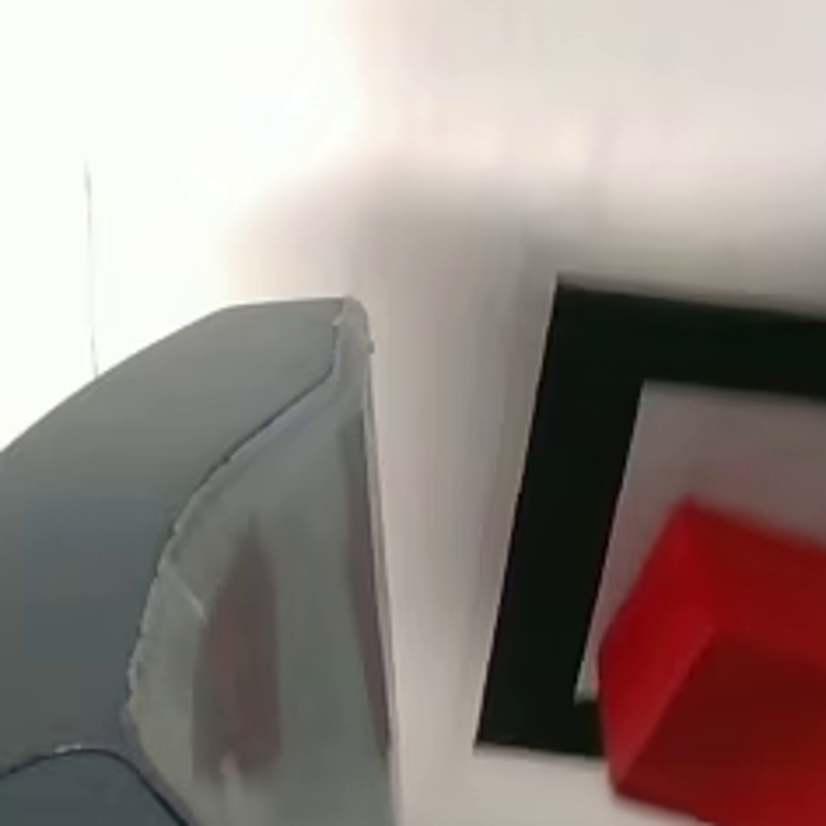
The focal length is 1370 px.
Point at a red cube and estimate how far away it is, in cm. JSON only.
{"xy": [768, 691], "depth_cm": 21.9}
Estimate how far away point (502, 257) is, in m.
0.228
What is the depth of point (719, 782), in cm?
22.9
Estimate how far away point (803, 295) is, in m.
0.226
